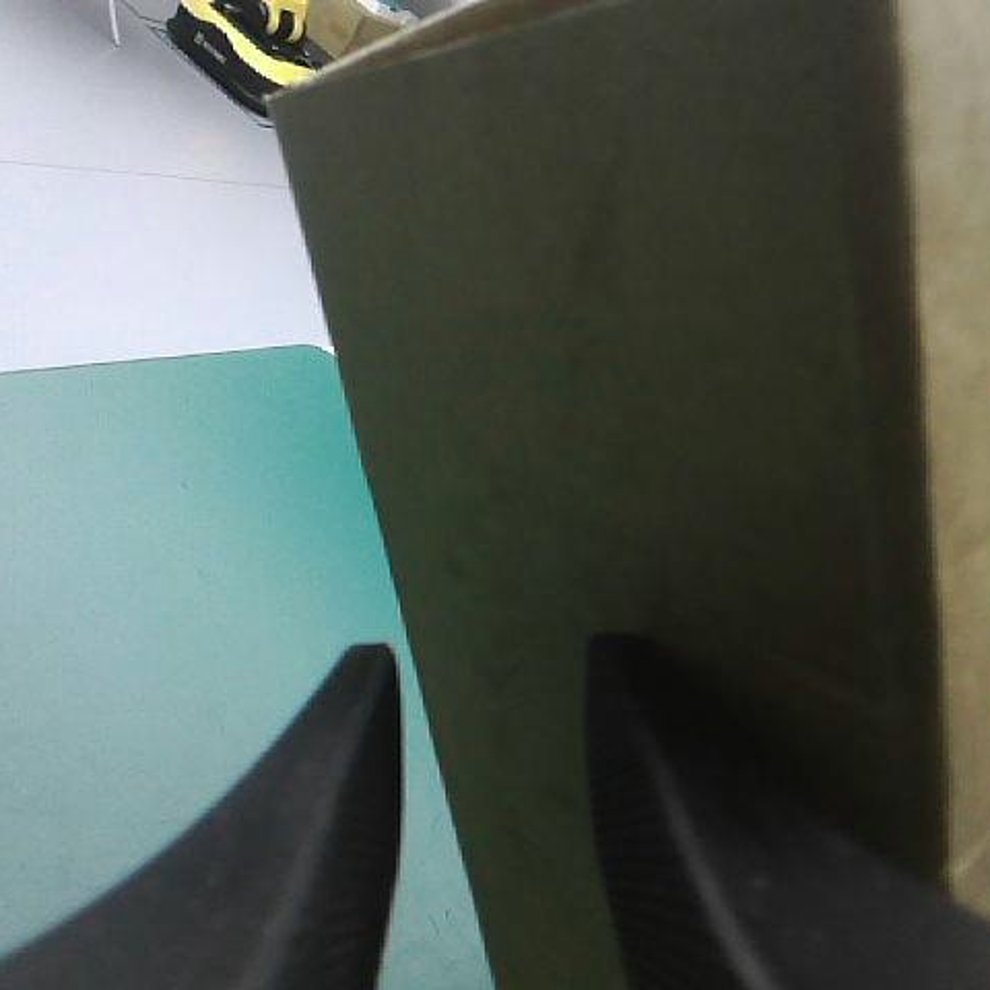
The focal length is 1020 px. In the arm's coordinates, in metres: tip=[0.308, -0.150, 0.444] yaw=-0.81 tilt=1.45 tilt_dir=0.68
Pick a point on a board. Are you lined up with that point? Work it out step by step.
Board: at (656, 372)
Going straight down, the gripper lands at: (496, 712)
Offset right in the image ≈ -0.009 m (as if seen from straight overhead; perspective puts the point's pixel right of the landing spot)
Offset up in the image ≈ -0.001 m
Image right, in the arm's axes = (cos(yaw), sin(yaw)) = (cos(-0.81), sin(-0.81)) = (0.689, -0.724)
Image up, in the arm's axes = (-sin(yaw), cos(yaw)) = (0.724, 0.689)
Move = offset right × image right + offset up × image up = -0.009 × (0.689, -0.724) + (-0.001) × (0.724, 0.689) = (-0.007, 0.006) m
New position = tip + move = (0.308, -0.150) + (-0.007, 0.006) = (0.301, -0.144) m
Length of the move = √((-0.007)² + 0.006²) = 0.009 m
Lined up (within 0.02 m)? 0.009 < 0.02, so yes
